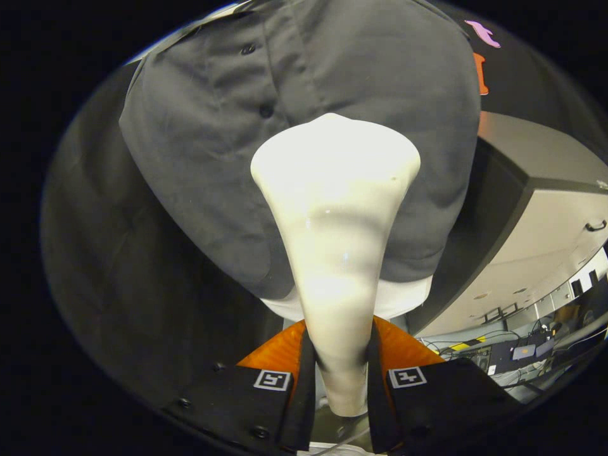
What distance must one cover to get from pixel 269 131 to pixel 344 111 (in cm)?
8.1

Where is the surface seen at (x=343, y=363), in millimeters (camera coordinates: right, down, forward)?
(19, 92, 93)

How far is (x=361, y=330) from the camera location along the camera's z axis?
100 millimetres

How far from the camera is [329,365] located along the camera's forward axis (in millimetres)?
95

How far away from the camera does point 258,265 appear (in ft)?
0.98

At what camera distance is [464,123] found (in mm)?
136

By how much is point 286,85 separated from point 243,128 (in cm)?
7.0

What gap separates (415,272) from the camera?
0.29 m

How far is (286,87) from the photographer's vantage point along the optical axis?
0.512 feet

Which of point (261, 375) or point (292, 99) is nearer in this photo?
point (261, 375)

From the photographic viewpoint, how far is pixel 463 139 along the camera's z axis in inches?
5.86

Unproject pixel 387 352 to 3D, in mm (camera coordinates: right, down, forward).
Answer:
(40, 76, 81)

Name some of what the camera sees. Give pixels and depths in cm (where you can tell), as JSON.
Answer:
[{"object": "pale cabinet", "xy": [563, 209]}, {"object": "dark grey button-up shirt", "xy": [215, 126], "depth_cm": 18.6}, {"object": "garment steamer", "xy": [335, 240], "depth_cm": 11.1}]

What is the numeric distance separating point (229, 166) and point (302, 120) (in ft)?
0.34

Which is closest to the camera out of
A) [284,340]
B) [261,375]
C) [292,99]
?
[261,375]

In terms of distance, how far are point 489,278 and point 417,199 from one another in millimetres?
229

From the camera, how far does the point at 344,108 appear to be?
0.544 feet
